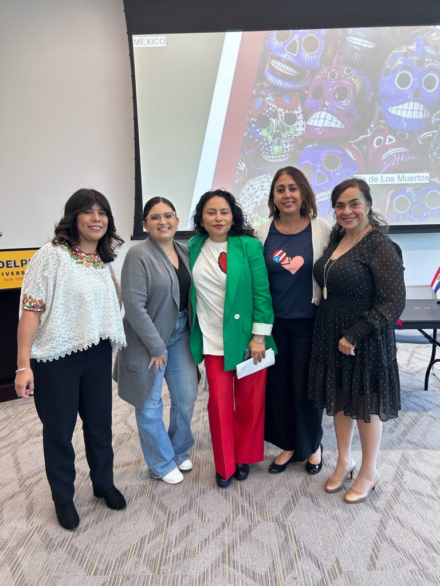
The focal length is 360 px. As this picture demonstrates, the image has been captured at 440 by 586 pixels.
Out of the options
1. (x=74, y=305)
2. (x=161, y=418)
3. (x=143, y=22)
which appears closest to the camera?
(x=74, y=305)

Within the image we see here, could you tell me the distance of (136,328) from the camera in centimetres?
173

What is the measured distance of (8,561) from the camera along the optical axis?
60.1 inches

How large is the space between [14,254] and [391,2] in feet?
14.1

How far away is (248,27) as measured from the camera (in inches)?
145

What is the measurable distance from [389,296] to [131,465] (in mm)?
1722

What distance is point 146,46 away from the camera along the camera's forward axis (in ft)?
12.2

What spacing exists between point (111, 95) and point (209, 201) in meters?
2.97

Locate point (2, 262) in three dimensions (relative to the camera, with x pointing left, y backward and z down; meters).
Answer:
(1.74, -2.90, -0.24)

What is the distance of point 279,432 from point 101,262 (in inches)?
52.4

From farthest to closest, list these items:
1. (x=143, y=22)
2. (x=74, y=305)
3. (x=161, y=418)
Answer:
(x=143, y=22) > (x=161, y=418) > (x=74, y=305)

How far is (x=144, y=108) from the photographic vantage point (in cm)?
388

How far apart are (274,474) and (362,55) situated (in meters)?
4.04

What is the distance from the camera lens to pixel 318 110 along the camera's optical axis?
387cm

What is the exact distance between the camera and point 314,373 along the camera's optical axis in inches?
71.9

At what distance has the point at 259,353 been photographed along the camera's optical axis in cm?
183

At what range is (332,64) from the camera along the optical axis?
3.77m

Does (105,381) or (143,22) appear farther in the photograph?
(143,22)

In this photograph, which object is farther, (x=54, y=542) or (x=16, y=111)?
(x=16, y=111)

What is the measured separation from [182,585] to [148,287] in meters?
1.20

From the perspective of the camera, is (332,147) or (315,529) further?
(332,147)

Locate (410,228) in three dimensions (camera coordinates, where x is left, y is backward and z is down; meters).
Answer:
(-2.12, -4.06, -0.73)

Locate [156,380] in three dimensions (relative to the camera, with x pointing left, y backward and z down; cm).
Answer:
(33, -187, 45)
